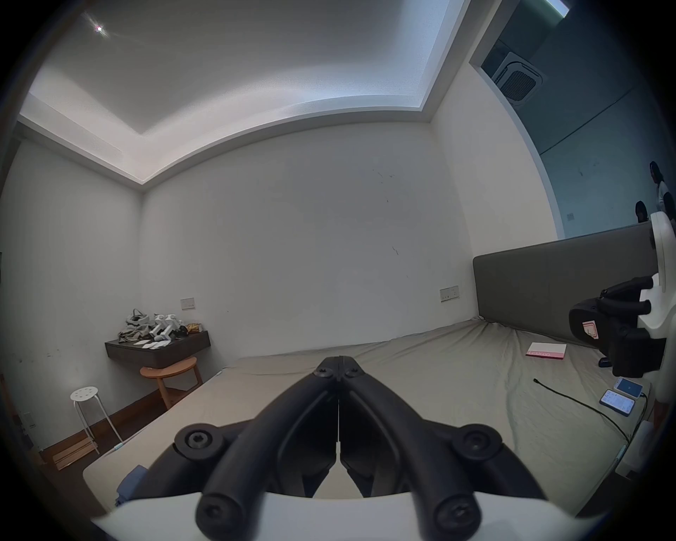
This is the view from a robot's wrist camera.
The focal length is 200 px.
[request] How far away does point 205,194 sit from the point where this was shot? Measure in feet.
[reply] 4.8 feet.
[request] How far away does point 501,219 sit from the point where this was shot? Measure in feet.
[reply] 3.3 feet.
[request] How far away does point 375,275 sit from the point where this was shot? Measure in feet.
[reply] 4.7 feet.
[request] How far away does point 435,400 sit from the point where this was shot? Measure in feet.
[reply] 1.9 feet.
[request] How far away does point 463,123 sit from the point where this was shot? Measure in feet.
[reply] 3.5 feet.
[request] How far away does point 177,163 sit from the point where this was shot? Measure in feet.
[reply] 4.4 feet.
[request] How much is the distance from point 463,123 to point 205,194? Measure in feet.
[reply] 7.4 feet.
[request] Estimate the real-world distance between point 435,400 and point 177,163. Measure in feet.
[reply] 8.5 feet.
